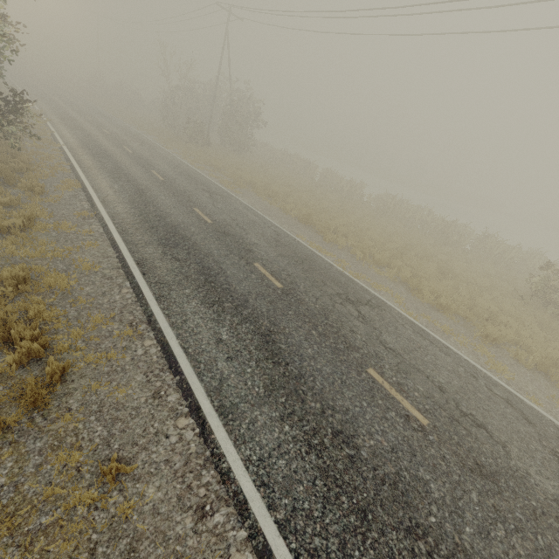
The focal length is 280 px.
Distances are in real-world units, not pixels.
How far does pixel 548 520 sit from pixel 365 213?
1881 cm

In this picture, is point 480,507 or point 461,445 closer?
point 480,507

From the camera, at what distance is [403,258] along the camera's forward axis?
1409 cm

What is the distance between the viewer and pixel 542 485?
199 inches

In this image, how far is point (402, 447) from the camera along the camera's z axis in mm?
4992

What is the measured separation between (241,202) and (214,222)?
14.4ft

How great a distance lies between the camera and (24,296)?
614 centimetres

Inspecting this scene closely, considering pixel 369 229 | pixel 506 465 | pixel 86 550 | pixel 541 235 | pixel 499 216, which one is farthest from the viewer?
pixel 499 216

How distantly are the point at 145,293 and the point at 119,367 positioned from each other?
7.30ft

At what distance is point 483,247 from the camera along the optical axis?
19.4 metres

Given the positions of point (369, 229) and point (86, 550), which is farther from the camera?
point (369, 229)

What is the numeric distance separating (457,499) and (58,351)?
724 cm

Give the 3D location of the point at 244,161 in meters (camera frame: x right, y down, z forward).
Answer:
(-3.45, -11.84, 27.97)

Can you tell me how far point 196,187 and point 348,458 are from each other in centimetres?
1486

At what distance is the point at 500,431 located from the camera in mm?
5938

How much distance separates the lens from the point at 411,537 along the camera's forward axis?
3877 millimetres

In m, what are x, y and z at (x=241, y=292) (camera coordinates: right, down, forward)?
(-1.08, 0.36, 7.91)

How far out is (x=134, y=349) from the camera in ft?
18.6

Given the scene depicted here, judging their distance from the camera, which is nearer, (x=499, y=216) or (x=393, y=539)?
(x=393, y=539)

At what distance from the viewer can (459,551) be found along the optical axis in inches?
152

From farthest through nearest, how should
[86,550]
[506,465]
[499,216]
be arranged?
1. [499,216]
2. [506,465]
3. [86,550]

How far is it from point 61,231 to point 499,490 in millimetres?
12346

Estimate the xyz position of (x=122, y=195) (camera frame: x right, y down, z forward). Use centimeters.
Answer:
(-673, -362, 1200)
